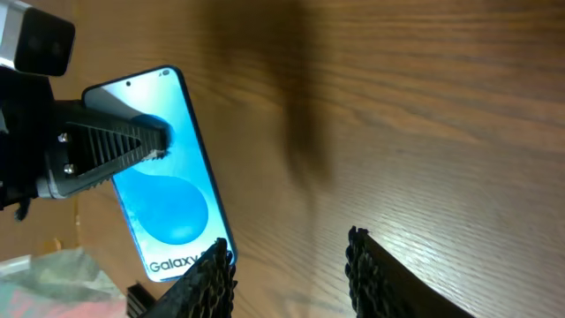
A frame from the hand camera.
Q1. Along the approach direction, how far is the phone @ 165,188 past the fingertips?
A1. 11.1 cm

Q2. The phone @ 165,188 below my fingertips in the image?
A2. no

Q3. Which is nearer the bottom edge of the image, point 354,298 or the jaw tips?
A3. point 354,298

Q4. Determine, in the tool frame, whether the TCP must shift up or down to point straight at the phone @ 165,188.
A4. down

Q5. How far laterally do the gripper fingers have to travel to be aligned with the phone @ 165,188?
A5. left 8.5 cm

